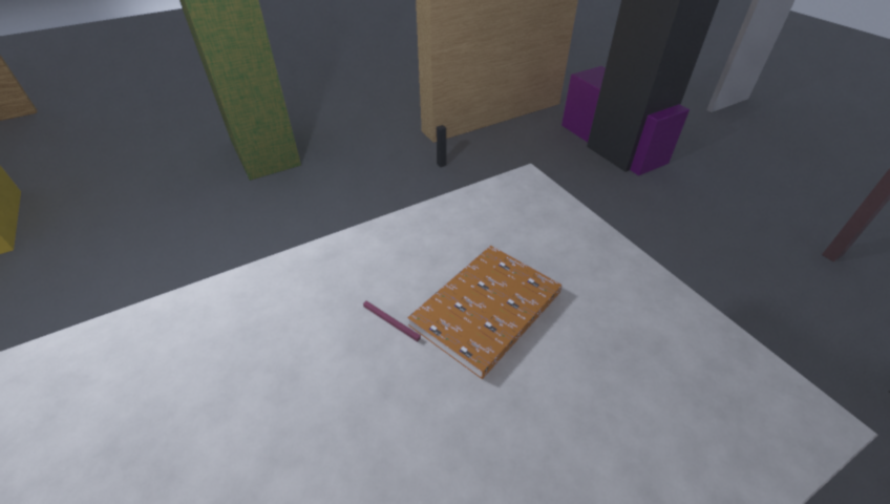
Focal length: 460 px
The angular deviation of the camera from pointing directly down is 46 degrees.
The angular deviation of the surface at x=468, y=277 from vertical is 90 degrees.
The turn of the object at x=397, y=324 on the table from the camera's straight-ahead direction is 52 degrees.
